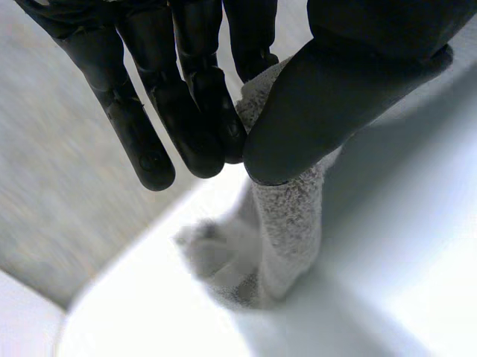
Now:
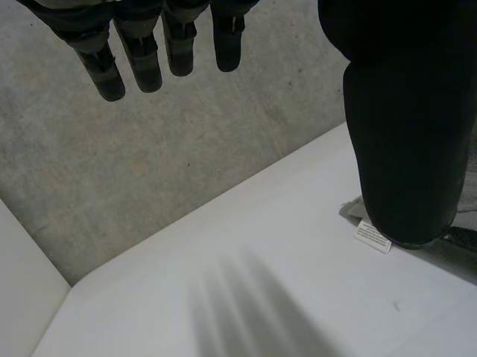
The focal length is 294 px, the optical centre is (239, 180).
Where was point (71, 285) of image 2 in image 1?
[65, 309]
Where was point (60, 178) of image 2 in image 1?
[19, 201]
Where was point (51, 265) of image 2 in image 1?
[36, 295]
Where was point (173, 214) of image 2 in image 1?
[157, 210]
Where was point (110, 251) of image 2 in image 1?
[99, 264]
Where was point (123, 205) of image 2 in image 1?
[100, 213]
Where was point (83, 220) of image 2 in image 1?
[60, 239]
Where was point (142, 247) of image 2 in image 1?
[133, 253]
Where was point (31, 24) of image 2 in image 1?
out of view
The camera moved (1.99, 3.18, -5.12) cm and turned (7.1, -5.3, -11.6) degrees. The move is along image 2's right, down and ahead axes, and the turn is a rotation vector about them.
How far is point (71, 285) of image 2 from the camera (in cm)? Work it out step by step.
In image 1: (65, 309)
Lens distortion: small
Corrected for the turn = (65, 309) rotated by (-7.1, 5.3, 11.6) degrees = (66, 310)
Disparity in y = 310 - 285 = 25 px
Pixels from centre = 310 - 180 = 130 px
Depth = (focal length * move down - pixels from centre * move ahead) / disparity = (294 * 3.18 - 130 * (-5.12)) / 25 = (934.92 - (-665.6)) / 25 = 1600.52 / 25 = 64.0 cm
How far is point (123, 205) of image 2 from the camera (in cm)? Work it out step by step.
In image 1: (100, 213)
Lens distortion: small
Corrected for the turn = (100, 213) rotated by (-7.1, 5.3, 11.6) degrees = (123, 223)
Disparity in y = 223 - 205 = 18 px
Pixels from centre = 223 - 180 = 43 px
Depth = (focal length * move down - pixels from centre * move ahead) / disparity = (294 * 3.18 - 43 * (-5.12)) / 18 = (934.92 - (-220.16)) / 18 = 1155.08 / 18 = 64.2 cm
